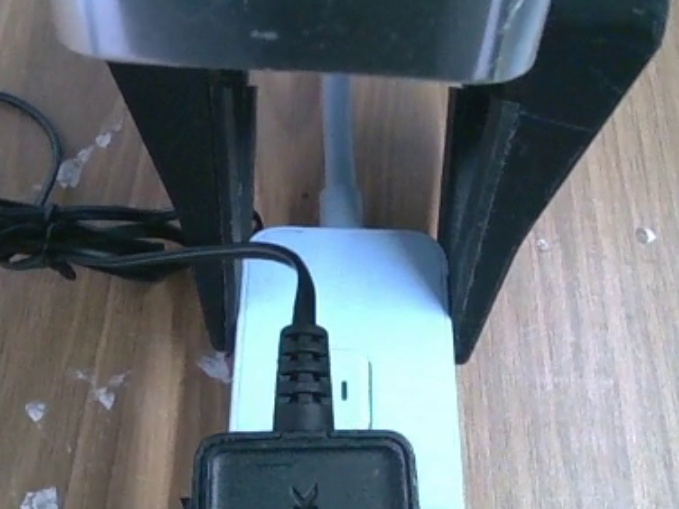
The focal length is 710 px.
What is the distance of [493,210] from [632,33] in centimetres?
3.6

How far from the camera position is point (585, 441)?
0.16 meters

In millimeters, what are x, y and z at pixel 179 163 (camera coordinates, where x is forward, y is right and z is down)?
(126, -28, -16)

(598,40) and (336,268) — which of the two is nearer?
(598,40)

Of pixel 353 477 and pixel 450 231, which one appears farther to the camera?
pixel 450 231

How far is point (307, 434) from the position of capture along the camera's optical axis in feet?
0.27

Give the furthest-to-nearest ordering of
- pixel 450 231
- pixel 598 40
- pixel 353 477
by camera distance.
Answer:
pixel 450 231, pixel 598 40, pixel 353 477

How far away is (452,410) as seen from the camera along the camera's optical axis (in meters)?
0.13

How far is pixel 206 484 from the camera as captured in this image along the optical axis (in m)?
0.08

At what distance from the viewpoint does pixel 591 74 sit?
113mm

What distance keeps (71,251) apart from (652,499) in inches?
5.48

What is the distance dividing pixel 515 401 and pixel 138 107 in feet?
0.35

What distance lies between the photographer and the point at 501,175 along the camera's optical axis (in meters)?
0.12

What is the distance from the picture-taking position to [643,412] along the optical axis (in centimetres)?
16.6

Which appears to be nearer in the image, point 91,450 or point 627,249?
point 91,450

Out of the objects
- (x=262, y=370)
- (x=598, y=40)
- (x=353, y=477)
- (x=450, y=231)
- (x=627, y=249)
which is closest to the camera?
(x=353, y=477)

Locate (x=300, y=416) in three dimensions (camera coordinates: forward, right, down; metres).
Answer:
(0.086, -0.005, 0.020)

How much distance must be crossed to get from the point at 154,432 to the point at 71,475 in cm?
2.0

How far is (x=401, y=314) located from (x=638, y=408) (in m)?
0.07

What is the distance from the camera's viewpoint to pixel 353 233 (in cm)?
15.1

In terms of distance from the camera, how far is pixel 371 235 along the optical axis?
15.1 cm

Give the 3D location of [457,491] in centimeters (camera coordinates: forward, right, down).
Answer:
(12.2, 2.1, 4.2)
